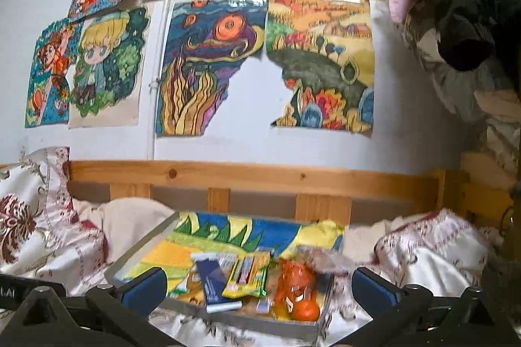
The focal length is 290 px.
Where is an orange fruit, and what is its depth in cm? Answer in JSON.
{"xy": [305, 309], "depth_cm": 32.6}
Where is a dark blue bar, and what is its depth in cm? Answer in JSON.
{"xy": [212, 281], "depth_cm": 39.8}
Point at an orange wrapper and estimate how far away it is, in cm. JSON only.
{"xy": [295, 280], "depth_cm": 38.6}
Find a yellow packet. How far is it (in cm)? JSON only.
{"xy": [246, 275], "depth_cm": 39.2}
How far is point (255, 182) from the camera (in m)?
0.605
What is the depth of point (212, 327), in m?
0.349
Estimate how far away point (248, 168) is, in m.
0.602
